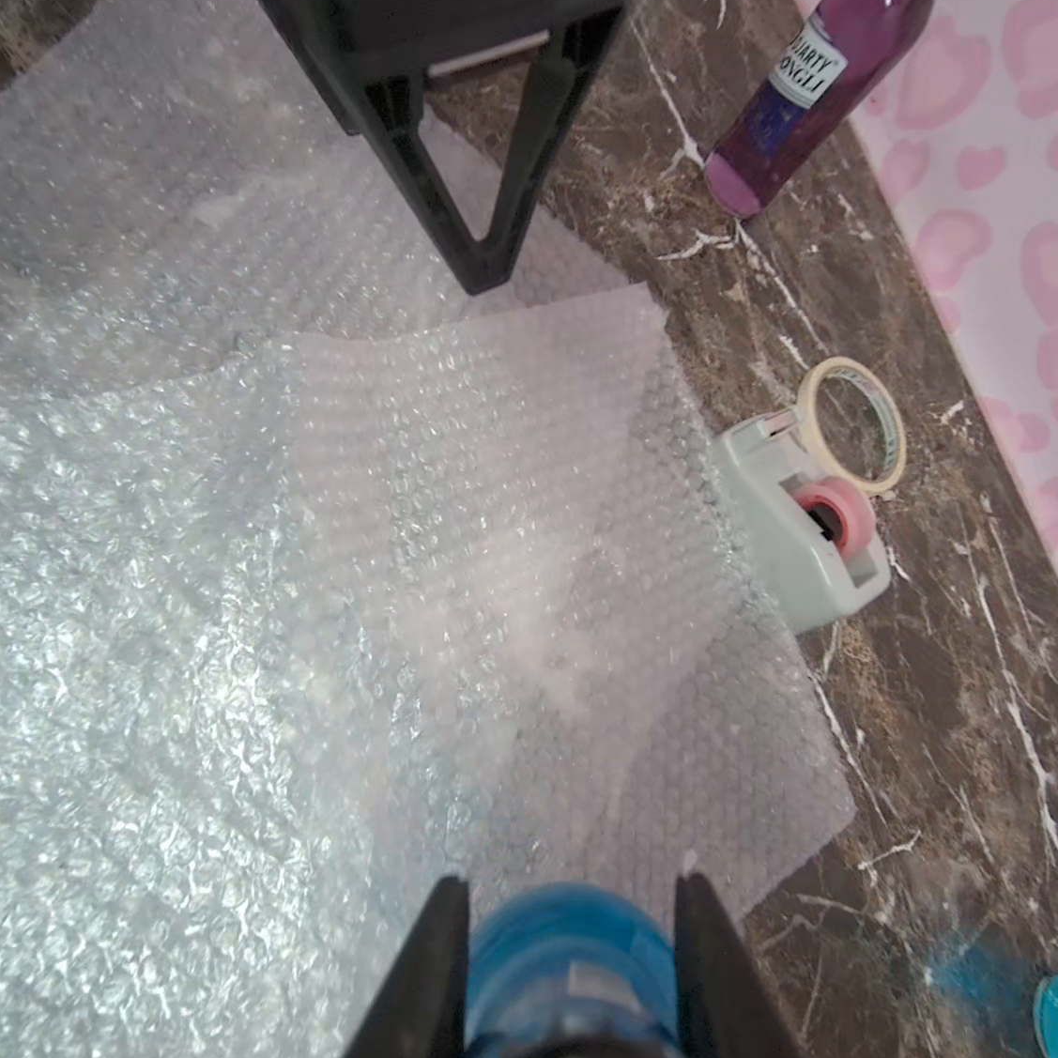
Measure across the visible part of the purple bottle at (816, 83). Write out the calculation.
Real span ≈ 4.9 cm
Opposite edges: (783, 55), (849, 112)
Span in pixels = sqrt((849 - 783)^2 + (112 - 55)^2) = 87 px
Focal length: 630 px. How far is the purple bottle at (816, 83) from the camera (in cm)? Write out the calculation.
Depth = focal length * real span / span in pixels = 630 * 4.9 / 87 = 35.5 cm
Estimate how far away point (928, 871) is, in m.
0.373
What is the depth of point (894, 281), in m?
0.508
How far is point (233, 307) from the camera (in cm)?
28.1
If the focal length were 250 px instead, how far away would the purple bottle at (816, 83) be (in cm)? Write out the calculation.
Depth = focal length * real span / span in pixels = 250 * 4.9 / 87 = 14.1 cm
